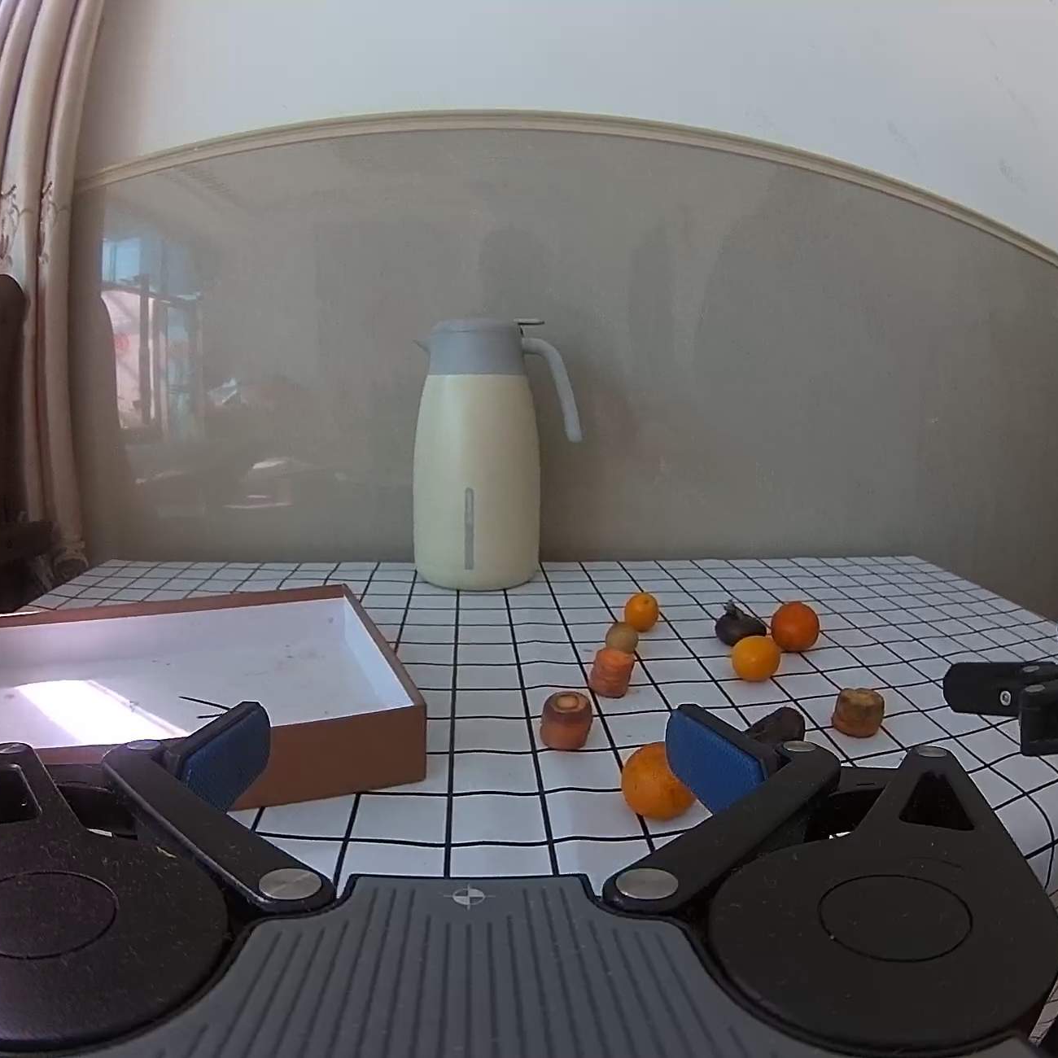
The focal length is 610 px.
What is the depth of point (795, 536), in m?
0.75
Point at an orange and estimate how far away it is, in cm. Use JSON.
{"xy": [653, 791], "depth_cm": 26.4}
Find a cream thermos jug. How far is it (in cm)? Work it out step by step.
Position in the image: (476, 427)
Endpoints: (492, 589), (501, 321)
Span in the image = sqrt((501 - 492)**2 + (589 - 321)**2) = 268 px
Physical span ~ 27.1 cm
Distance = focal length * physical span / span in the image = 610 * 27.1 / 268 = 61.7 cm
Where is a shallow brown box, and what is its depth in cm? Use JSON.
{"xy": [73, 684], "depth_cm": 37.8}
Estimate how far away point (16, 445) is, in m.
0.65
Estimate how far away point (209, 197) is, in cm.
63.9
